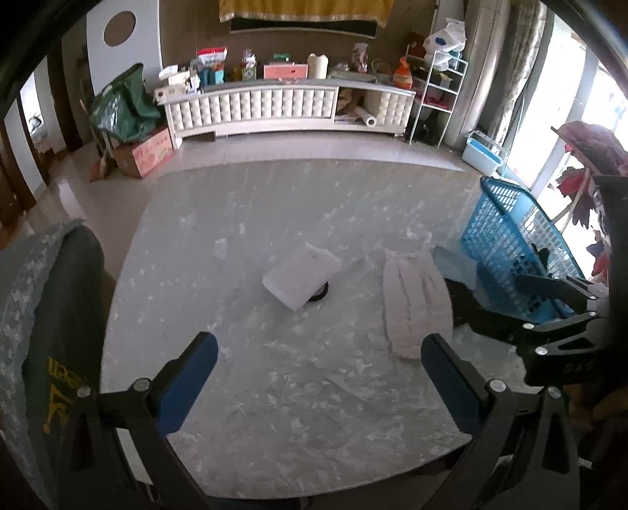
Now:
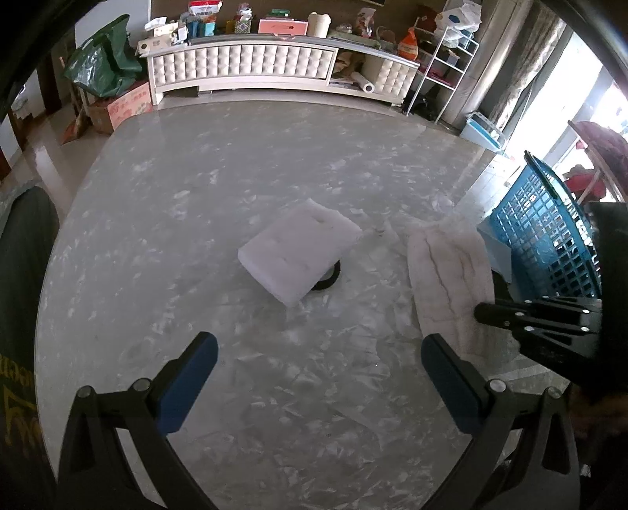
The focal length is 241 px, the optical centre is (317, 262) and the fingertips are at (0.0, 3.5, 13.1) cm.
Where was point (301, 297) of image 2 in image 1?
[302, 305]
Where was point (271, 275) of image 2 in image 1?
[283, 292]
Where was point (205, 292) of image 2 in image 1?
[242, 304]
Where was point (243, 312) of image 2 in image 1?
[266, 315]
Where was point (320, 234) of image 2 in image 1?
[314, 265]
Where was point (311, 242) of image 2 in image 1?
[308, 271]
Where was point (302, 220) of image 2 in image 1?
[302, 257]
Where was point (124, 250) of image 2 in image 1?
[183, 279]
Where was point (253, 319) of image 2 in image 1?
[272, 320]
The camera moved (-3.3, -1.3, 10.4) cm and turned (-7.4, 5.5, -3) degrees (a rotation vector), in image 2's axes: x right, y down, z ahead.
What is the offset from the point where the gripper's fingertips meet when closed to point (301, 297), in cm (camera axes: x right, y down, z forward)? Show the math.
In image 1: (302, 305)
Lens distortion: small
Corrected for the turn = (302, 305) rotated by (7.4, -5.5, 3) degrees = (278, 272)
Disparity in y = 272 − 297 = -25 px
Pixels from centre = 272 − 262 = 10 px
Depth = (focal length × move down − pixels from centre × move ahead) / disparity = (241 × (-1.3) − 10 × 10.4) / (-25) = (-313.3 − 104) / (-25) = -417.3 / (-25) = 16.7 cm
Right of the camera = (x − centre x) × depth / focal length = (301 − 317) × 16.7 / 241 = -1.1 cm
Down from the camera = (y − centre y) × depth / focal length = (297 − 262) × 16.7 / 241 = 2.4 cm
From the fingertips = (right, down, depth) − fingertips = (-1.1, 2.4, 16.7) − (0.0, 3.5, 13.1) = (-1.1, -1.1, 3.6) cm
Would the fingertips close on that exact spot? no
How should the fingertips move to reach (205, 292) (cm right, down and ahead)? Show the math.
In image 1: (242, 304)
Lens distortion: small
Corrected for the turn = (242, 304) rotated by (7.4, -5.5, 3) degrees = (216, 269)
Disparity in y = 269 − 292 = -23 px
Pixels from centre = 269 − 262 = 7 px
Depth = (focal length × move down − pixels from centre × move ahead) / disparity = (241 × (-1.3) − 7 × 10.4) / (-23) = (-313.3 − 72.8) / (-23) = -386.1 / (-23) = 16.8 cm
Right of the camera ≈ -8.4 cm
Down from the camera ≈ 2.2 cm
From the fingertips = (right, down, depth) − fingertips = (-8.4, 2.2, 16.8) − (0.0, 3.5, 13.1) = (-8.4, -1.3, 3.7) cm
Would the fingertips close on that exact spot? no
